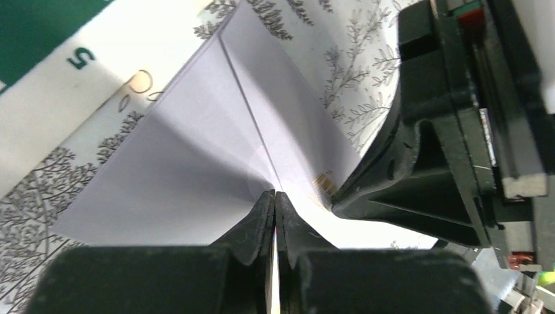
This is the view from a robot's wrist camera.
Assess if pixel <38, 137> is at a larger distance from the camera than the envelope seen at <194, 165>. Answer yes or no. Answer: No.
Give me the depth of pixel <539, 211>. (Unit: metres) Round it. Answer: Pixel <539, 211> sits about 0.08 metres away.
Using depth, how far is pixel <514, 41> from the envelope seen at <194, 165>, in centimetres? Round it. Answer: 11 centimetres
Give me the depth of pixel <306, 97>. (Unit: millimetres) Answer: It's about 146 millimetres away.
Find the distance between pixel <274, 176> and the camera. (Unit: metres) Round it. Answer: Its depth is about 0.15 metres.
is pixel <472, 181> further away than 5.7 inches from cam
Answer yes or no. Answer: No.
